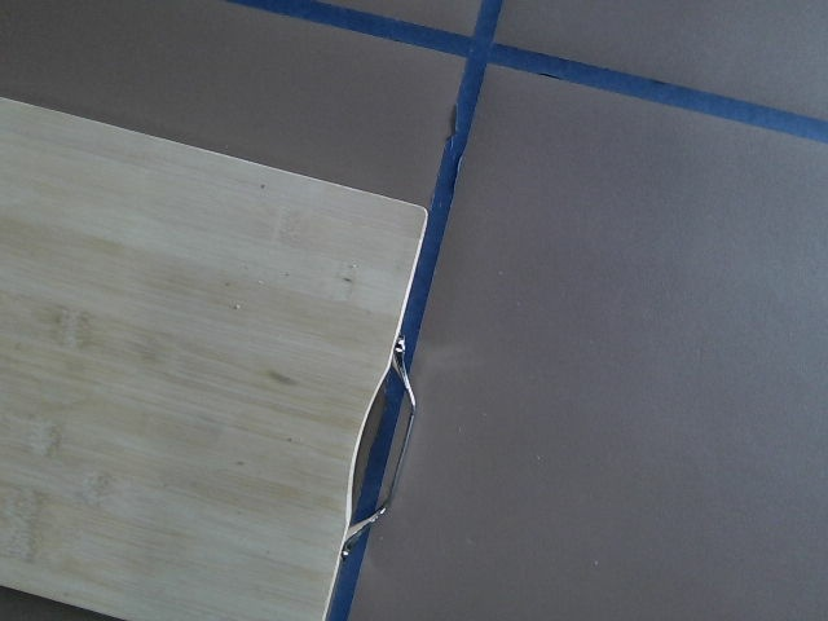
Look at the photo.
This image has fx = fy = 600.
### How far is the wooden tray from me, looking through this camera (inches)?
11.8 inches.

